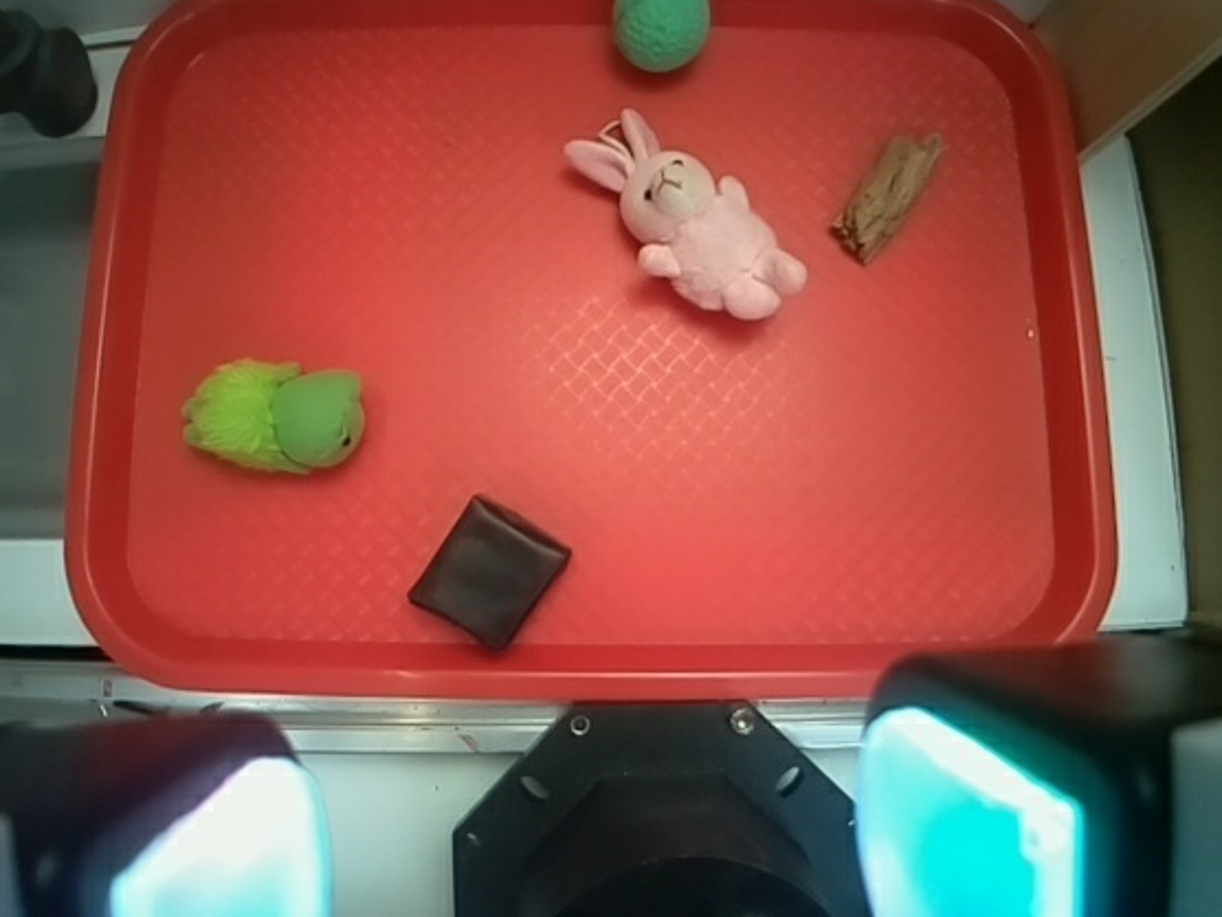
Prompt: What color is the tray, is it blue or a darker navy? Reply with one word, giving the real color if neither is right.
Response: Red

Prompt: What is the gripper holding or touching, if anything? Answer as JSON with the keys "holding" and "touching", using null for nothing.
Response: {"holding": null, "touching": null}

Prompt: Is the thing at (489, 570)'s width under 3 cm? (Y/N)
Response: N

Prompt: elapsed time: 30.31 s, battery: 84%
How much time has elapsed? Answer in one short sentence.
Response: The elapsed time is 30.31 s.

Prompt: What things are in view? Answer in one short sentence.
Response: A tray holds a plush bunny, a green ball, a fuzzy green toy, a piece of wood and a dark square item, with gripper fingers at the bottom edge.

